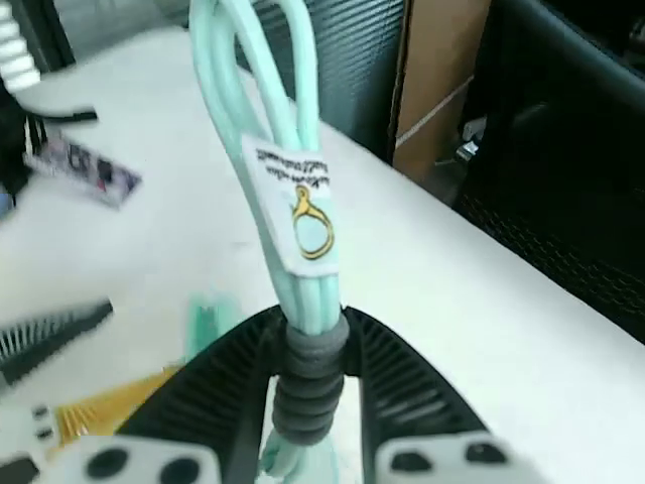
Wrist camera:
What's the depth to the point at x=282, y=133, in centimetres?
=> 11.1
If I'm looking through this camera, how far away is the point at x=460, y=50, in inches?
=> 47.9
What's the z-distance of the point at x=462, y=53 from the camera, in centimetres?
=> 123.4
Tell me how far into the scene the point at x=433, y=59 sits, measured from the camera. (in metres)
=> 1.125
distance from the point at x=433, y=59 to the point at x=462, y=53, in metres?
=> 0.160
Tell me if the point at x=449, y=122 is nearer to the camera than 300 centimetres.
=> yep
